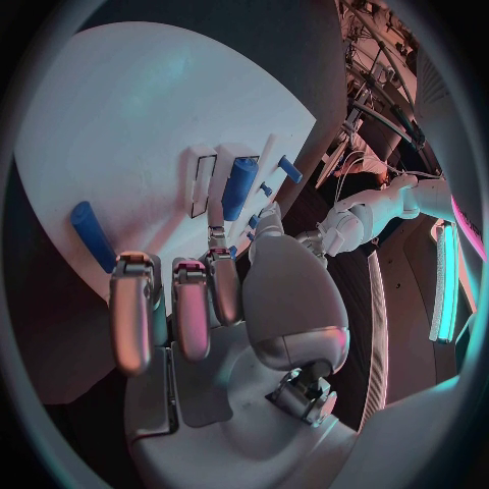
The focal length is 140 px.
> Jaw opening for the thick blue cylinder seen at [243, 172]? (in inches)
Approx. 0.9 inches.
